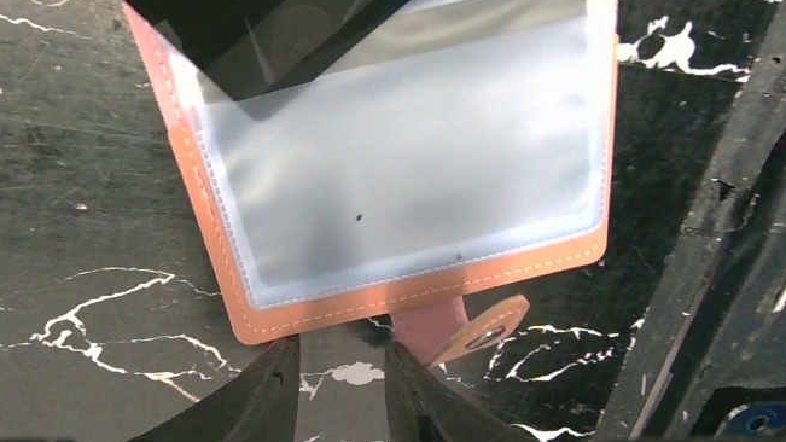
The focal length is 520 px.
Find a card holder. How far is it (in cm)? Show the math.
Pixel: (396, 182)
Edges: (183, 176), (610, 158)
Size in pixels = √((610 − 183)² + (176 − 158)²) = 427 px
Physical size ≈ 10.4 cm
Distance from the camera = focal length × physical size / size in pixels = 520 × 10.4 / 427 = 12.7 cm
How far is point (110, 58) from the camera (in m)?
0.110
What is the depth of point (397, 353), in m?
0.128
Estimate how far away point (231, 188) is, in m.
0.121
